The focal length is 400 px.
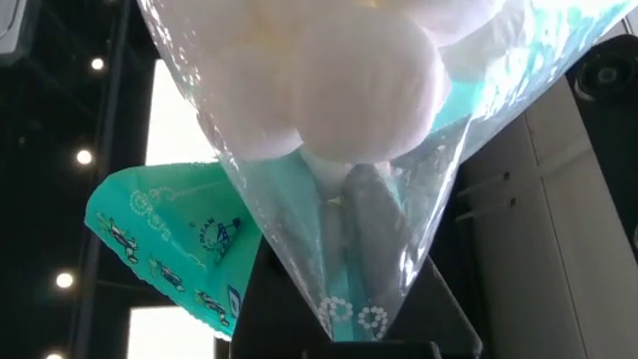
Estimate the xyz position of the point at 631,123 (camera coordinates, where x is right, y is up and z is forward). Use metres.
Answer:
(0.124, 0.022, 0.165)

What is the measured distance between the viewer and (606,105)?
0.167 meters

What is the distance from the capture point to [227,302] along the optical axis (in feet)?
0.350

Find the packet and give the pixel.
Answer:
(327,68)

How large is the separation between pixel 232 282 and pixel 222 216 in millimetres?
18

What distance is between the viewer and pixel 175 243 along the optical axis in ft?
0.336

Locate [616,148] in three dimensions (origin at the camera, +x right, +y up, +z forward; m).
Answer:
(0.121, 0.013, 0.169)

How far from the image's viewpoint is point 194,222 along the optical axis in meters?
0.104

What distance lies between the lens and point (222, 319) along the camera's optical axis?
0.358ft

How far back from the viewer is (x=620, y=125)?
0.167m

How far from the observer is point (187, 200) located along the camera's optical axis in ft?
0.339

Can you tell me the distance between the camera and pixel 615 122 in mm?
167

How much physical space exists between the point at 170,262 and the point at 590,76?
174mm
